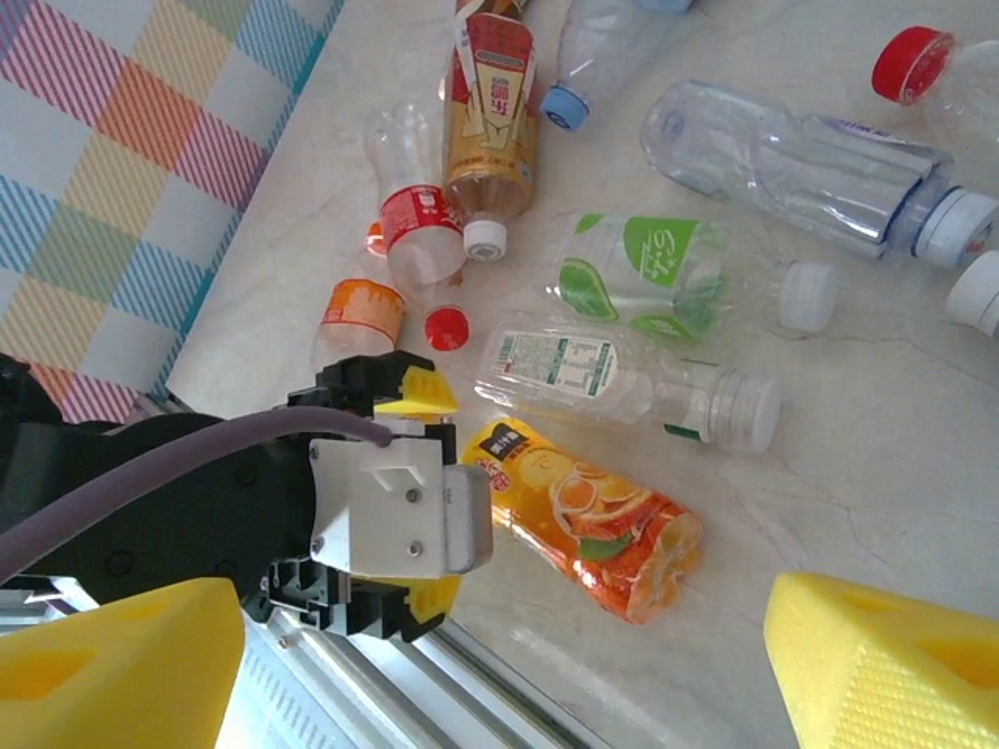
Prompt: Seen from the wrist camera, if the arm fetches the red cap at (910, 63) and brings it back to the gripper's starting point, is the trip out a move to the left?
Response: No.

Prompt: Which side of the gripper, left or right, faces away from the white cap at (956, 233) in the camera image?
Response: Left.

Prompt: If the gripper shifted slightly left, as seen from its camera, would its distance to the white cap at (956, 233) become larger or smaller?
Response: Larger.

